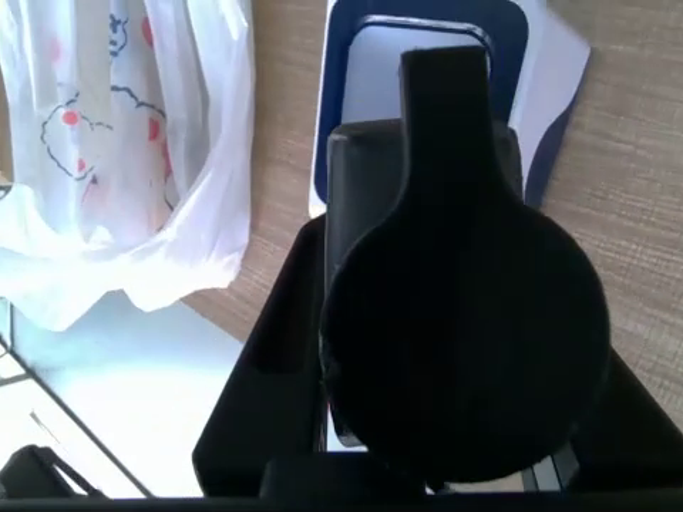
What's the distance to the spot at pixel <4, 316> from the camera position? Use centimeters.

270.6 cm

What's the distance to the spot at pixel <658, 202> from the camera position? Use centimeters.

18.0 cm

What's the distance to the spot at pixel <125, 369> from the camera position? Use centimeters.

196.0 cm

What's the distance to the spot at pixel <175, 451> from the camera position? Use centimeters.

176.4 cm

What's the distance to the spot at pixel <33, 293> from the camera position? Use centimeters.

29.1 cm

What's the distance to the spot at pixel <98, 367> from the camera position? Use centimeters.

209.5 cm

